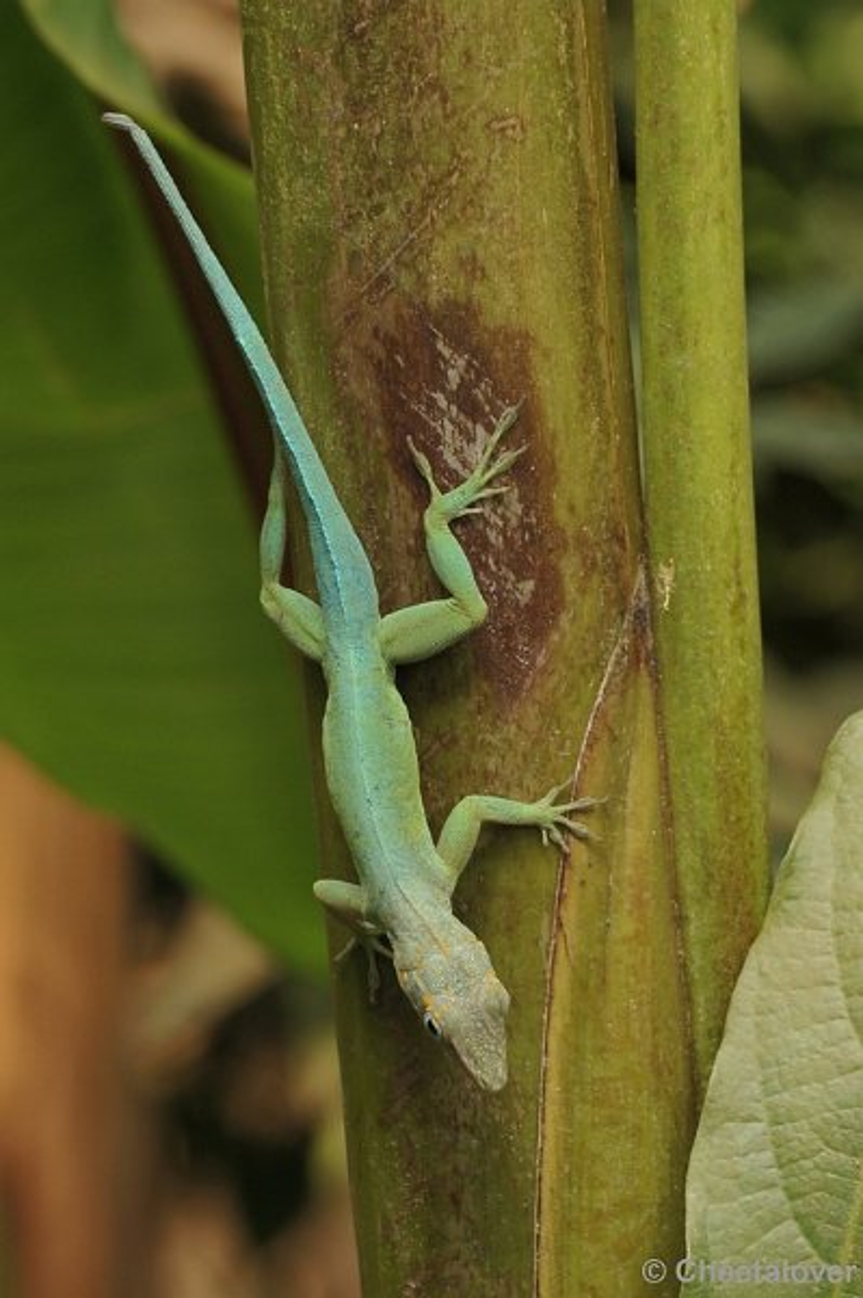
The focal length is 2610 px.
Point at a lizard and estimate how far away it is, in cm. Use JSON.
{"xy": [381, 710], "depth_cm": 41.8}
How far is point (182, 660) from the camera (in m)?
0.47
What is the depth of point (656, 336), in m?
0.33
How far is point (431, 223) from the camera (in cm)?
31.5
